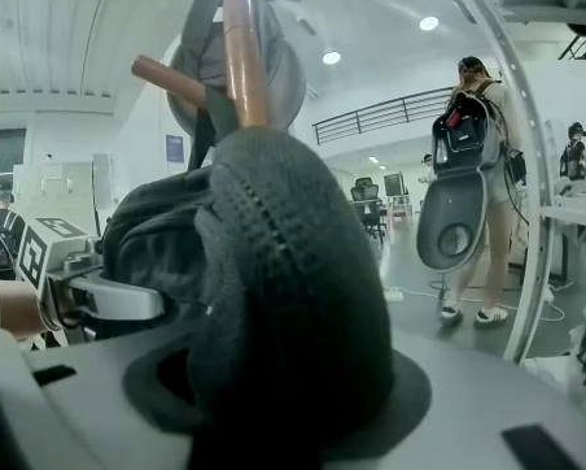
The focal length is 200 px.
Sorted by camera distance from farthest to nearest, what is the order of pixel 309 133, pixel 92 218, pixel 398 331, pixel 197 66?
pixel 309 133 > pixel 92 218 > pixel 398 331 > pixel 197 66

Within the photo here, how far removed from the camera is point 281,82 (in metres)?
0.14

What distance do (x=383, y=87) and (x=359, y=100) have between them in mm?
787

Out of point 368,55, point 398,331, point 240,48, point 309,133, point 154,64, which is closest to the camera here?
point 154,64

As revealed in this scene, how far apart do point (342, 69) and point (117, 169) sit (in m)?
6.01

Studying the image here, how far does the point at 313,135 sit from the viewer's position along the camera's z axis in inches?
237.56

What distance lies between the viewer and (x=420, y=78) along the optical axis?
396.7 cm

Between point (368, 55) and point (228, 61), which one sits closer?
point (228, 61)

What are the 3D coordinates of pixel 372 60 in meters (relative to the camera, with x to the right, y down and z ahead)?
(2.320, -4.728, 4.054)

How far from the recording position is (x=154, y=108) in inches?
89.98

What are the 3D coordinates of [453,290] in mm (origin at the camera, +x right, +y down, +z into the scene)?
(1257, 446, 1305)

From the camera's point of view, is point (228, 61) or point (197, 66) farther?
point (197, 66)

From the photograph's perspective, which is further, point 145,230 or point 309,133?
point 309,133

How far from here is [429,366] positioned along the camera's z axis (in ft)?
2.35

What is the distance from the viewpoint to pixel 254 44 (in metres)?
0.12

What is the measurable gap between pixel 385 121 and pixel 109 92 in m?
6.31

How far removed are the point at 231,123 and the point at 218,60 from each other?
9.5 centimetres

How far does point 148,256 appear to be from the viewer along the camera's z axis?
0.14 m

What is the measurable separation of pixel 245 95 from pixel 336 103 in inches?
261.65

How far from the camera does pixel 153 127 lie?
7.612 ft

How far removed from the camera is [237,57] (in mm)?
126

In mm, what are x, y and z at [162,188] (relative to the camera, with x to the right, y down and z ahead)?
(-117, -40, 150)

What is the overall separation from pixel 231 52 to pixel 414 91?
659.5 centimetres
